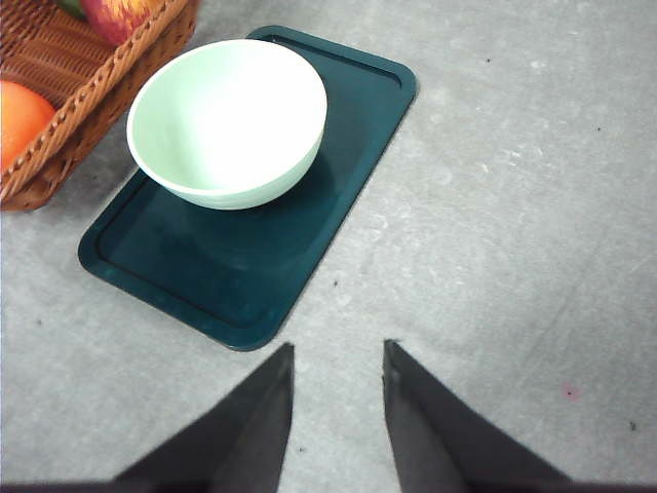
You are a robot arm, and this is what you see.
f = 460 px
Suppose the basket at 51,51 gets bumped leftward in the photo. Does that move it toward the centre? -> no
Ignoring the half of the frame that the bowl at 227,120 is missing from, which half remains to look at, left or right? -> left
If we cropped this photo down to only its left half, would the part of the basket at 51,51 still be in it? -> yes
